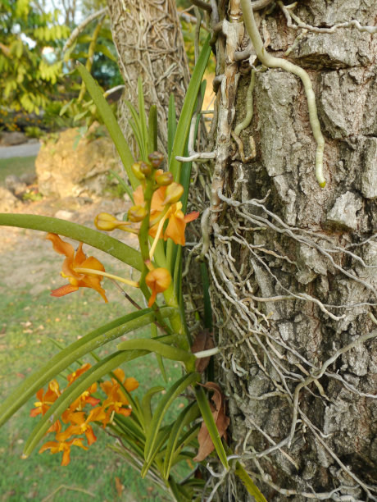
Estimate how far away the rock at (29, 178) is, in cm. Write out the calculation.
Endpoints: (19, 178), (36, 179)
Physical span ≈ 24.5 cm
Span in pixels = √((36 - 19)² + (179 - 178)²) = 17 px
Focal length ≈ 360 px
Depth = focal length × physical span / span in pixels = 360 × 24.5 / 17 = 518.8 cm
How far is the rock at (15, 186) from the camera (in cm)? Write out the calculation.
Endpoints: (6, 177), (24, 193)
Physical span ≈ 32.5 cm
Span in pixels = √((24 - 6)² + (193 - 177)²) = 24 px
Depth = focal length × physical span / span in pixels = 360 × 32.5 / 24 = 487.5 cm
